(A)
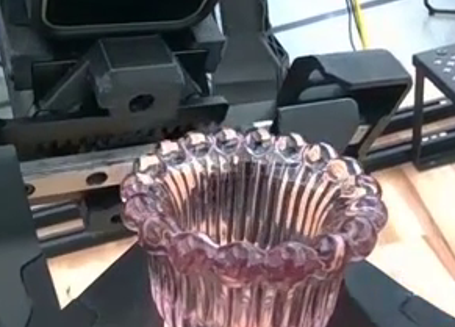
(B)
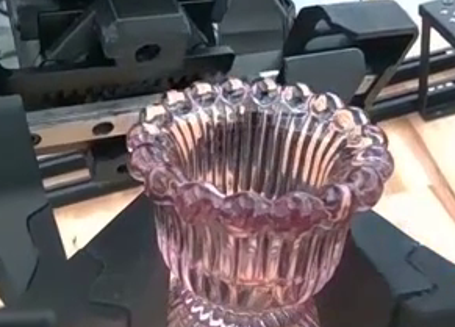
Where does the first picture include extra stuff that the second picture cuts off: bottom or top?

top

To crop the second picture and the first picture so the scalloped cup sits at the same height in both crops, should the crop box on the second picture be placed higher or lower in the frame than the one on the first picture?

higher

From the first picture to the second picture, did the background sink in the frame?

no

